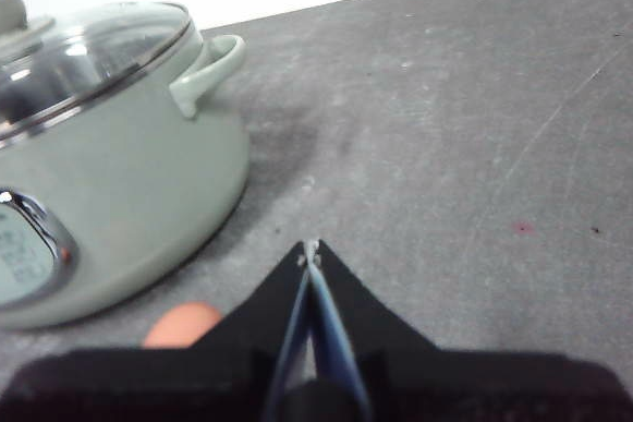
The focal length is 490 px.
Which lateral side of the pot at x=101, y=159, as seen in the photo, are the fingertips on? right
In the image, which vertical direction moves the gripper away from the egg at x=189, y=321? up
what sideways direction should the egg at x=189, y=321 move in to be centred in the image horizontally? right
Where is the pot at x=101, y=159 vertically in the frame compared to the egg at x=189, y=321, up or down? up
